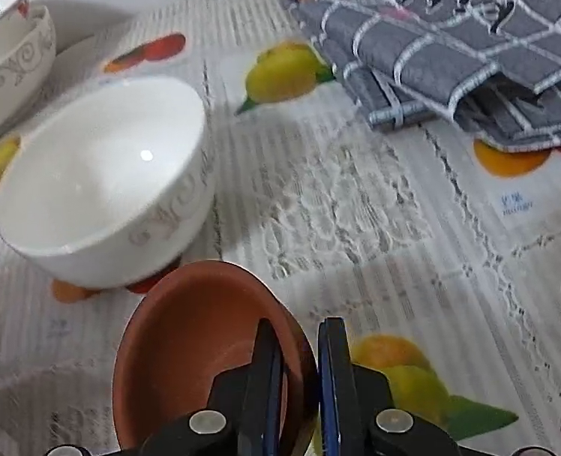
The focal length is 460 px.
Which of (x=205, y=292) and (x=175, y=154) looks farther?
(x=175, y=154)

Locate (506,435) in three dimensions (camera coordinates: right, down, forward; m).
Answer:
(0.082, 0.077, 0.143)

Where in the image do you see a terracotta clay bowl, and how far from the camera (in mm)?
(194, 349), 137 mm

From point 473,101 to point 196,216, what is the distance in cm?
14.9

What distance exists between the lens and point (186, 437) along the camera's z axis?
7.4cm

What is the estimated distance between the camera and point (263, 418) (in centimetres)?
8.1

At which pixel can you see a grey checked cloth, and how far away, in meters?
[517,49], 0.229 meters

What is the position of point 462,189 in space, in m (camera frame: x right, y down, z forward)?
(0.090, -0.019, 0.215)

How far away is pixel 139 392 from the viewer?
127mm

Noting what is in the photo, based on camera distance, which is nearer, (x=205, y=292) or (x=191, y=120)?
(x=205, y=292)

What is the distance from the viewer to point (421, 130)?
24.3 cm

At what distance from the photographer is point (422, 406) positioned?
0.525 feet

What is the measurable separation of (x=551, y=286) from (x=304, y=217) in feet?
0.400

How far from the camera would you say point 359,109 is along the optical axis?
0.267 m

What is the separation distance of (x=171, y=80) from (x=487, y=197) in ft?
0.569

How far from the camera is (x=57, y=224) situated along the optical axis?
0.768 feet

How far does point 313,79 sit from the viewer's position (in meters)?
0.305

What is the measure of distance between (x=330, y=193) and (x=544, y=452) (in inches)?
7.13

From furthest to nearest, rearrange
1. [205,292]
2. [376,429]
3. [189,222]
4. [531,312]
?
[189,222]
[531,312]
[205,292]
[376,429]
